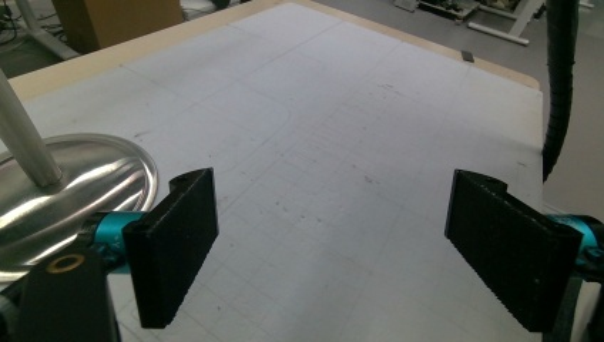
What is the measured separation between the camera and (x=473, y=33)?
9.372 ft

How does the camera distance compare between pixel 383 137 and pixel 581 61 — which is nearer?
pixel 383 137

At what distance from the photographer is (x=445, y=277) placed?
243 millimetres

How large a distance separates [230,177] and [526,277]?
247 millimetres

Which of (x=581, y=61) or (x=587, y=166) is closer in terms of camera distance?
(x=587, y=166)

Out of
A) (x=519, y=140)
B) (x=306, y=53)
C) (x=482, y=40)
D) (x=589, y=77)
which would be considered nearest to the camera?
(x=519, y=140)

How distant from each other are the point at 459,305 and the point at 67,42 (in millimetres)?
2106

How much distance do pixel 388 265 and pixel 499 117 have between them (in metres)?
0.32

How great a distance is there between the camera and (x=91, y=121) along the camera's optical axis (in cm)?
31.3

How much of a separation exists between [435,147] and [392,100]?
0.323 feet

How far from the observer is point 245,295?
0.698 feet

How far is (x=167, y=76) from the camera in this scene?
39.1 centimetres

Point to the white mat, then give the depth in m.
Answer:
(342,128), 0.361 m

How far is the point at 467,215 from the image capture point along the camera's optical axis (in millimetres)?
93

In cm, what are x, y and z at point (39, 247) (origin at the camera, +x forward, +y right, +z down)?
(21.2, -18.2, 5.3)

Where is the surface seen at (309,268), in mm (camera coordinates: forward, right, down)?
(234, 6, 74)

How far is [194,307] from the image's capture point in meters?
0.20

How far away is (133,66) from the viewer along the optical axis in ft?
1.30
